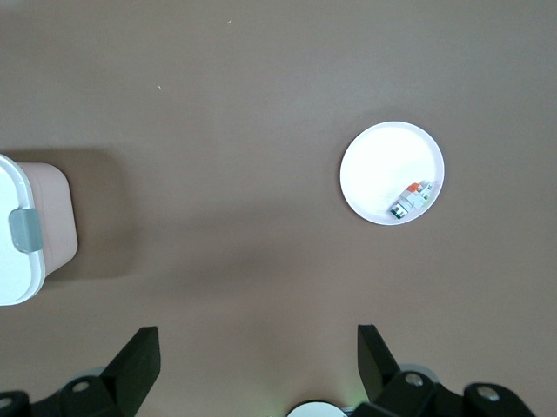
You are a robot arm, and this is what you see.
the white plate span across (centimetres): 19
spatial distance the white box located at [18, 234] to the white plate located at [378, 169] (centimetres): 58
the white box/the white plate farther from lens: white plate
